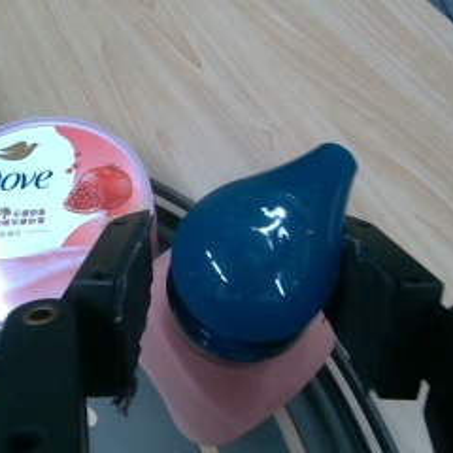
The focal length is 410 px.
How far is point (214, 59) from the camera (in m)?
0.301
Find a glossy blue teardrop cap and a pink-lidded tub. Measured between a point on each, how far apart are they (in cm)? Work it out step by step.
Glossy blue teardrop cap: pixel (259, 240), depth ≈ 8.6 cm
Pink-lidded tub: pixel (27, 193), depth ≈ 17.2 cm
Offset across the image ≈ 8.6 cm
Depth offset = 17.2 − 8.6 = 8.6 cm
Total distance = √(offset across the image² + depth offset²) = √(8.6² + 8.6²) = 12.2 cm
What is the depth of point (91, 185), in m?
0.174
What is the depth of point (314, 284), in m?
0.085
